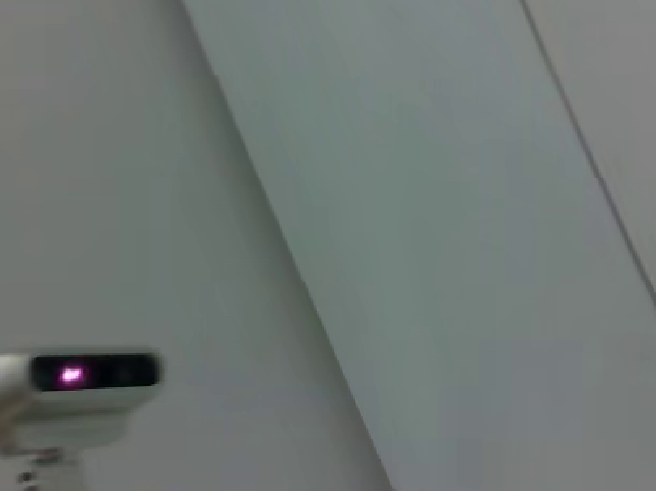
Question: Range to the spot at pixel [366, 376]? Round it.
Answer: Looks like 88 centimetres.

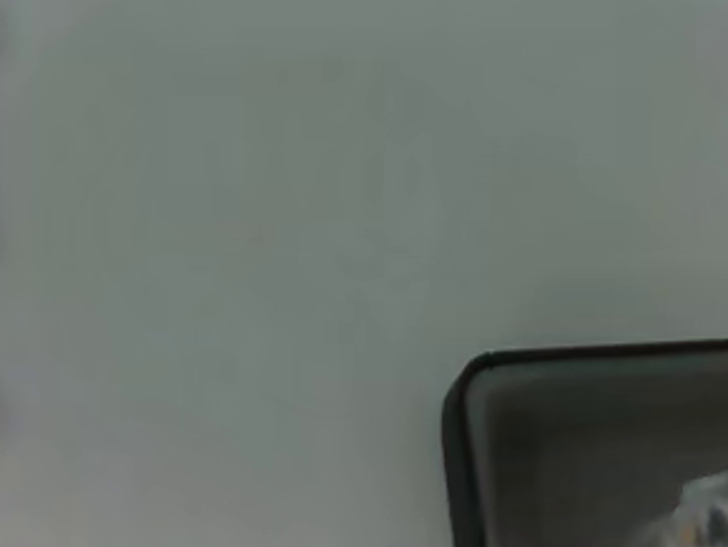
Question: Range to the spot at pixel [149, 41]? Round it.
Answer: Looks like 28 centimetres.

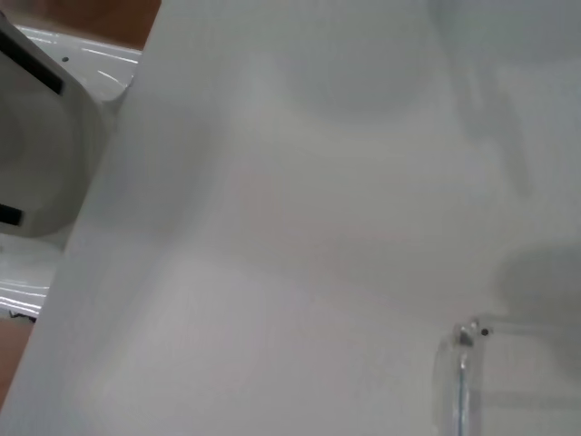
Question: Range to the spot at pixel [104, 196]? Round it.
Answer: Looks like 24 centimetres.

